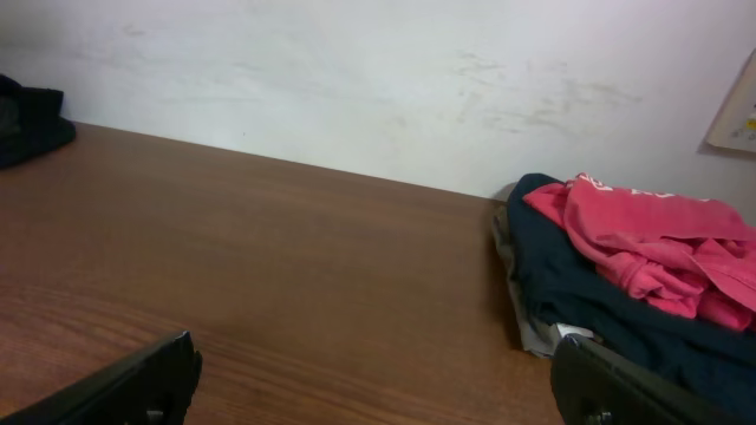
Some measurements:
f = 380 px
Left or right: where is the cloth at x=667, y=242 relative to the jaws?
right
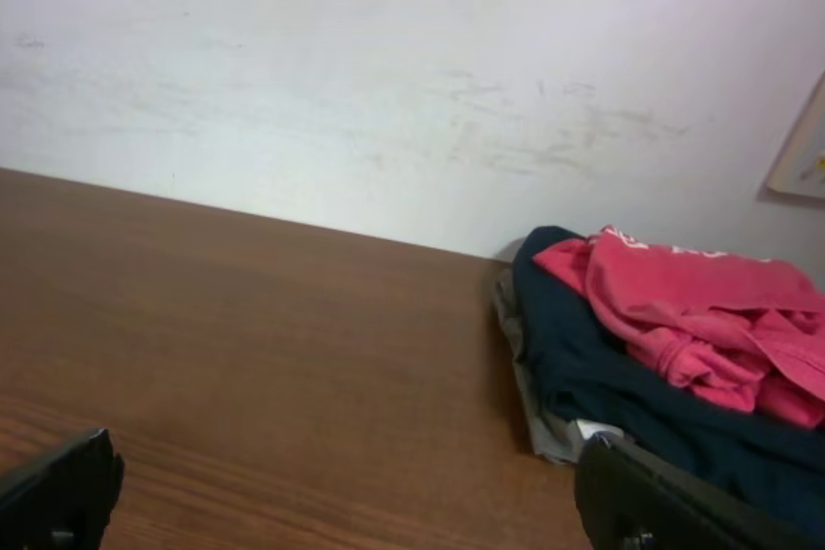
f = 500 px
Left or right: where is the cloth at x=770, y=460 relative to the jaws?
right
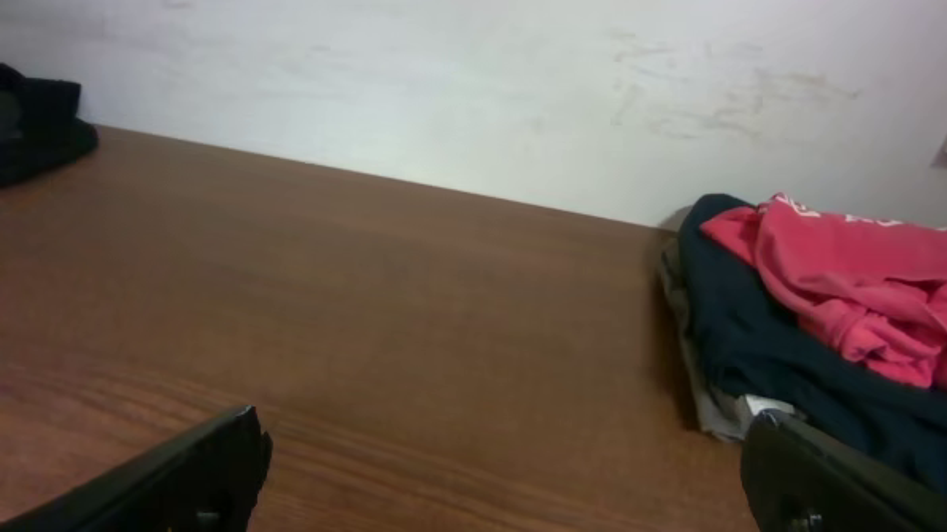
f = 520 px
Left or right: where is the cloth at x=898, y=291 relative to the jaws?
right
